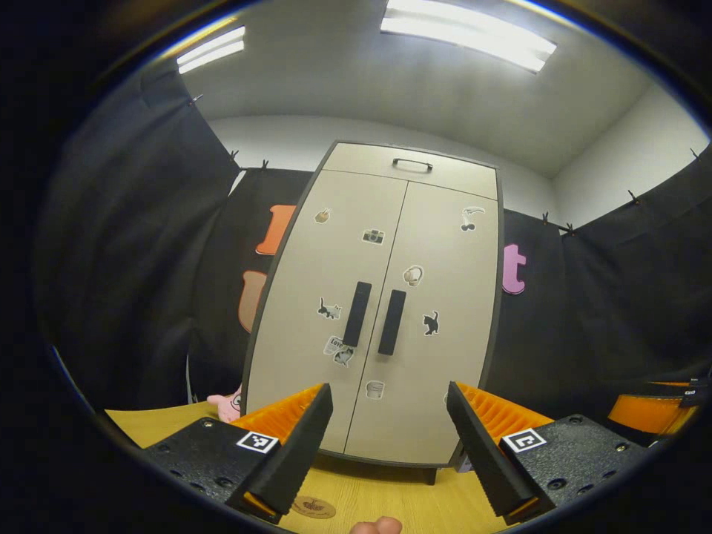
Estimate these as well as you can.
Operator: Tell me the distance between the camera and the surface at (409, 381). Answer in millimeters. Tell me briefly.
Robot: Roughly 422 millimeters from the viewpoint.
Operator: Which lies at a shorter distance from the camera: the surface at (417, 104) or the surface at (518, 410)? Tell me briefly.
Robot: The surface at (518, 410), by the look of it.
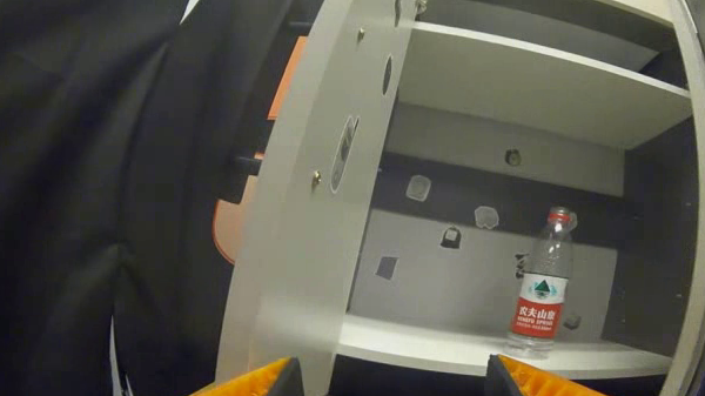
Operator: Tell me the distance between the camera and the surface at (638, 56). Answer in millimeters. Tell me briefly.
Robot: Roughly 512 millimeters from the viewpoint.
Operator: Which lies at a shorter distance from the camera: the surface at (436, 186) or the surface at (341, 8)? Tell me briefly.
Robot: The surface at (341, 8), by the look of it.
